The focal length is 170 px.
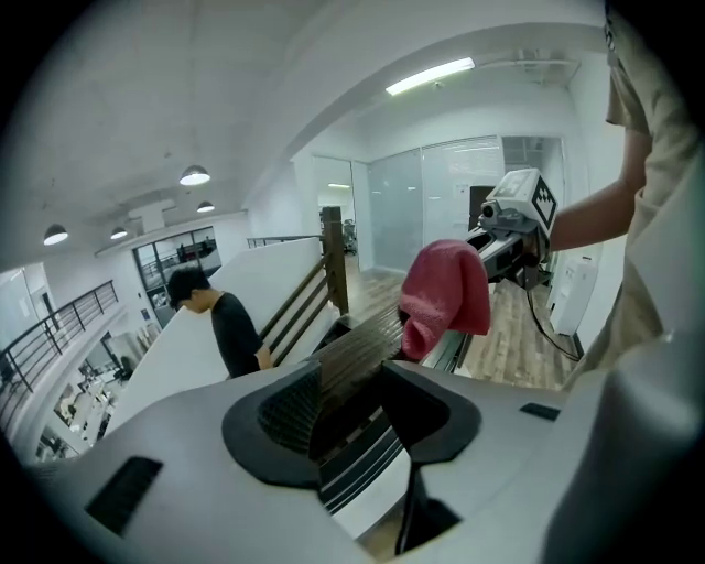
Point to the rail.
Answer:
(358, 356)

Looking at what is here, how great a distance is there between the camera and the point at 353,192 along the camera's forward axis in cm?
330.7

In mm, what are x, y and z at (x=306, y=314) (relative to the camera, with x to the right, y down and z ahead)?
(-559, 390, 1853)

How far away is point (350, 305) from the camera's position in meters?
2.397

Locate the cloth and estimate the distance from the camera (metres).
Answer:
(446, 294), 0.166 metres

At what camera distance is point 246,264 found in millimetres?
1363

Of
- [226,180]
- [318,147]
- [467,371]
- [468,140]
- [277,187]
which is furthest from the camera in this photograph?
[226,180]

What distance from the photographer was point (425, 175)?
101.24 inches

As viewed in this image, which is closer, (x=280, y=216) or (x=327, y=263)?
(x=327, y=263)

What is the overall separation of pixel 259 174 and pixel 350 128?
205.1cm

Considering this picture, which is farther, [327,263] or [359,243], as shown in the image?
[359,243]

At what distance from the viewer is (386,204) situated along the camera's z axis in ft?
11.080

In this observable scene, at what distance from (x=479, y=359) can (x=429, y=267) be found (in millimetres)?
1662

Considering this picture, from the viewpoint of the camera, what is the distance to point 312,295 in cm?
184.3

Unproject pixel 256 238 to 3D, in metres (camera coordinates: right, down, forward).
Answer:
(-3.295, -1.397, 4.981)

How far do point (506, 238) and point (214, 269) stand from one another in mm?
8465

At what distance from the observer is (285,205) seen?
116.32 inches

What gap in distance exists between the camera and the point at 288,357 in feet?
5.749

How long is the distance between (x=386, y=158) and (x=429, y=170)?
1.005m
